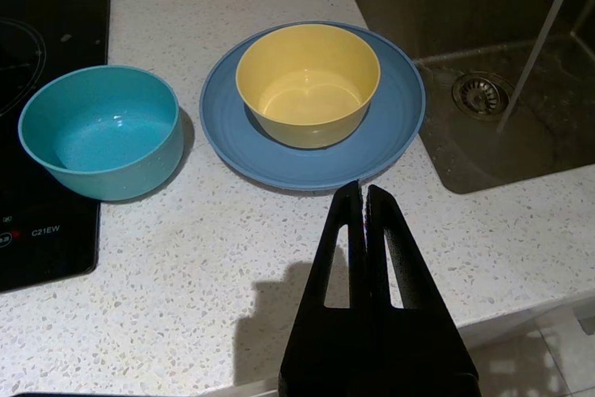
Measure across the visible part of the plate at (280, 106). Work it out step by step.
Physical size ≈ 20.1 cm
Opposite edges: (200, 106), (424, 106)
Size in the image = 424 − 200 = 224 px
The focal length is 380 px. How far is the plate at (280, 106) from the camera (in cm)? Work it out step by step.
Distance = focal length × physical size ÷ size in the image = 380 × 20.1 ÷ 224 = 34.1 cm
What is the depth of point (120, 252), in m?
0.305
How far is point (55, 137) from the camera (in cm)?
31.9
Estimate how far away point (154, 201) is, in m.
0.330
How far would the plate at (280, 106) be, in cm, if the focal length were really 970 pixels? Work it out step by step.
Distance = focal length × physical size ÷ size in the image = 970 × 20.1 ÷ 224 = 87.0 cm
